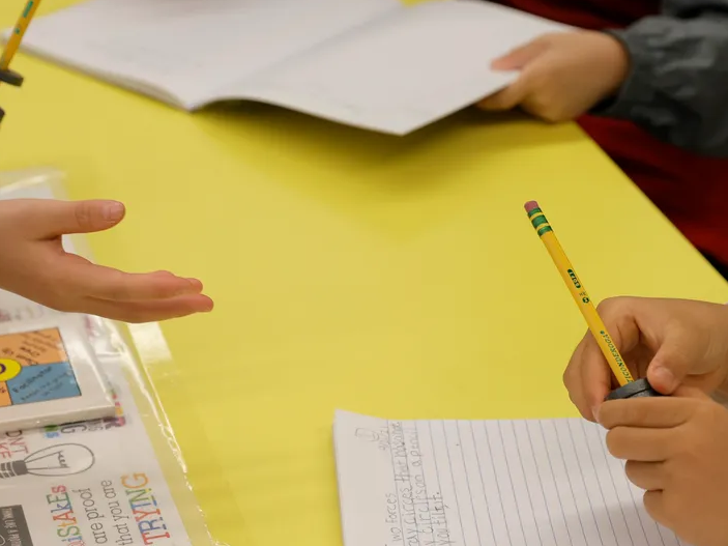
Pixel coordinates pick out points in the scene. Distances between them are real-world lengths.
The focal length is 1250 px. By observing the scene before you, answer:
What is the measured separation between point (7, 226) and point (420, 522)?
29 centimetres

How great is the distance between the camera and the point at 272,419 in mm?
748

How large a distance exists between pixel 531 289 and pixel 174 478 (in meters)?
0.31

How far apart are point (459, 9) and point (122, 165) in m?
0.39

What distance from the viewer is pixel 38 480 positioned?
26.8 inches

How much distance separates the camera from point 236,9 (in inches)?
48.3

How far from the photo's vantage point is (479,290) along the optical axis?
0.88m

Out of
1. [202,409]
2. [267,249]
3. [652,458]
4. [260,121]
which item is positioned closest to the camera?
[652,458]

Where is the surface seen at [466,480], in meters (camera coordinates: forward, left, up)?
(0.70, -0.06, -0.11)

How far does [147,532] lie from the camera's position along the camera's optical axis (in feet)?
2.14

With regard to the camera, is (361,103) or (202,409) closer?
(202,409)

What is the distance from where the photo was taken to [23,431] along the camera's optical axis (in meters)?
0.72

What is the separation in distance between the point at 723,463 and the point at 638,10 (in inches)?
33.2

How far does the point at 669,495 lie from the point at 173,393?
0.98ft

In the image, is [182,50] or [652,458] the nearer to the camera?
[652,458]

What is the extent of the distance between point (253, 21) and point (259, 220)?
33cm

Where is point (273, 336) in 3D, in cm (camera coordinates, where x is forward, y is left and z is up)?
(82, 6, -4)

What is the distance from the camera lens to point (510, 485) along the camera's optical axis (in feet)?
2.31

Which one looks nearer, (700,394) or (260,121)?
(700,394)

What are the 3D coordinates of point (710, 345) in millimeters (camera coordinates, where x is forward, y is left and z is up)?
(728, -196, -41)

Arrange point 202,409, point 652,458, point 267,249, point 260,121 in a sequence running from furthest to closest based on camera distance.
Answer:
point 260,121
point 267,249
point 202,409
point 652,458

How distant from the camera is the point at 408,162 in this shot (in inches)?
40.8

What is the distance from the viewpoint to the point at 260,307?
848 millimetres
